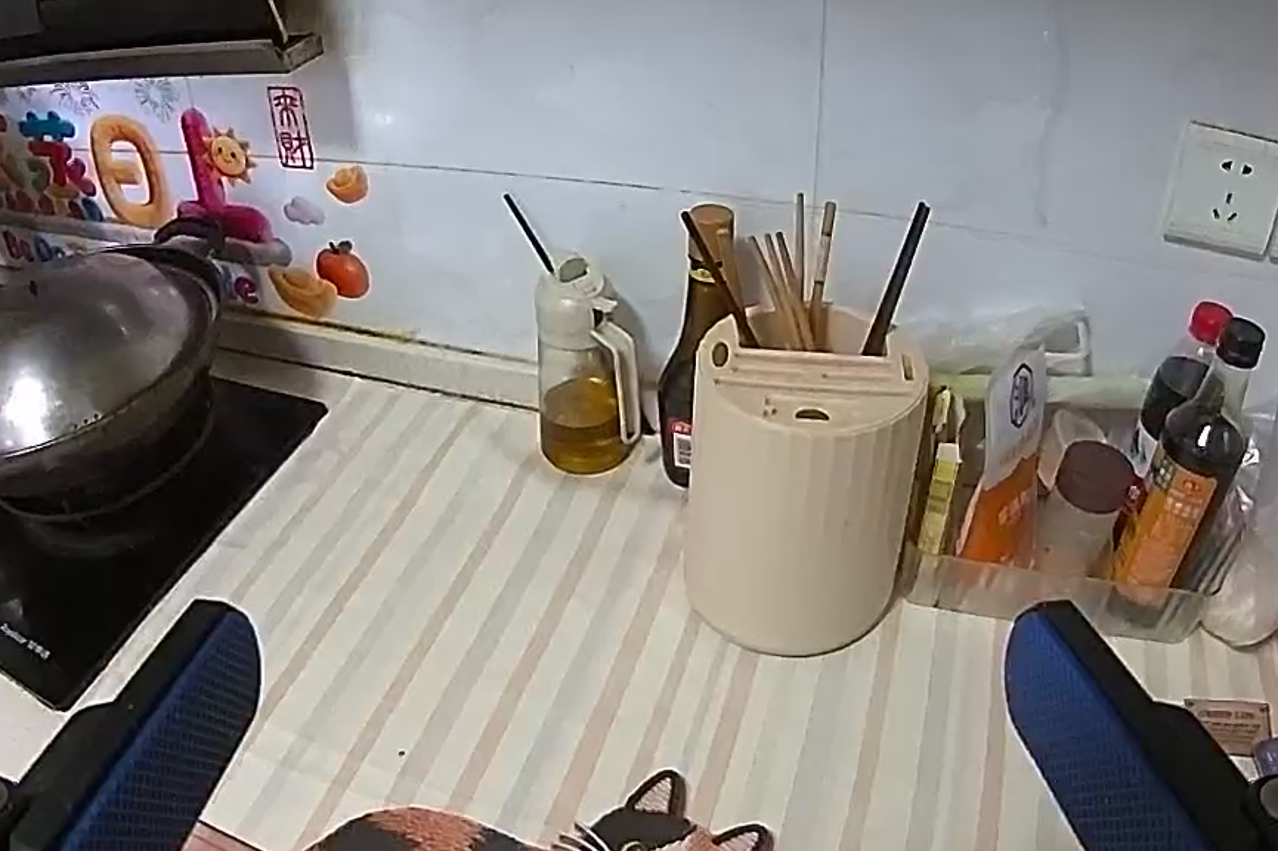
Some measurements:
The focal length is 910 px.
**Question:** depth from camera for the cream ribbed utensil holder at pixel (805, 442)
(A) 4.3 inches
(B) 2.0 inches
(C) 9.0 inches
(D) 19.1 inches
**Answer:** D

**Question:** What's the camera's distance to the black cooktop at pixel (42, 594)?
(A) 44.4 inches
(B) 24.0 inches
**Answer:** B

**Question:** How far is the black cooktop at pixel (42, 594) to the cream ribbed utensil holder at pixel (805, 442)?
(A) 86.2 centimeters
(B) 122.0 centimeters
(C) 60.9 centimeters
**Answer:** C

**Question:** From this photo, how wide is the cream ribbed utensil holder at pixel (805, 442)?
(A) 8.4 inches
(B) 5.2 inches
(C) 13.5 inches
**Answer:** B

